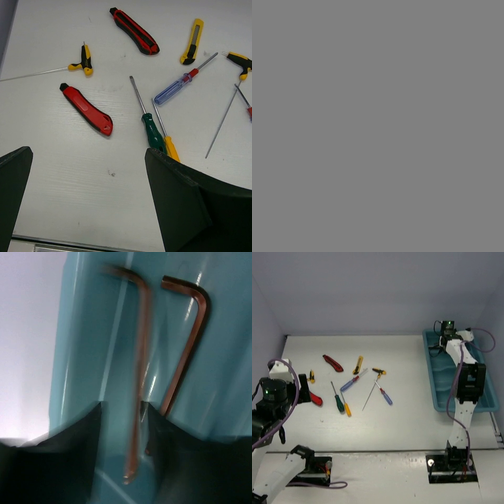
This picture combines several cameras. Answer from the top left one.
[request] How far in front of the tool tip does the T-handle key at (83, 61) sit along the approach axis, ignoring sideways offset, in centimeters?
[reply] Roughly 33.5 centimeters
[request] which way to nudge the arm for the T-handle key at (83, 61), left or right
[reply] Left
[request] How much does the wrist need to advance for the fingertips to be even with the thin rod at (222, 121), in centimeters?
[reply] Roughly 21.1 centimeters
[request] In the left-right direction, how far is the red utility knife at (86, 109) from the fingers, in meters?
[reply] Left: 0.016 meters
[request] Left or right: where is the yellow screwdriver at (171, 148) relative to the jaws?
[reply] Right
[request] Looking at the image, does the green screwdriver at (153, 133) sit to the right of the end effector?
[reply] Yep
